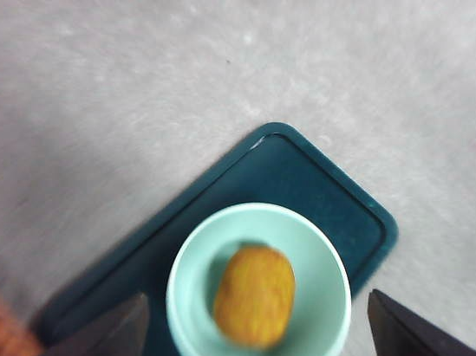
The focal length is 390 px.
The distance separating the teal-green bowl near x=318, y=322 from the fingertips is 17.0 cm.
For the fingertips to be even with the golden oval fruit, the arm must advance 12.4 cm.
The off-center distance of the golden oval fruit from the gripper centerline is 0.5 cm left.
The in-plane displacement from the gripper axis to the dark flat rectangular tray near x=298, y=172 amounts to 3.5 cm right and 2.6 cm down.
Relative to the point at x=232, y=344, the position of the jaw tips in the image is higher.
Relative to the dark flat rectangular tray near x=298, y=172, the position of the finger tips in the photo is lower.
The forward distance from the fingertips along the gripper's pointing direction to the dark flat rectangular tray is 24.8 cm.
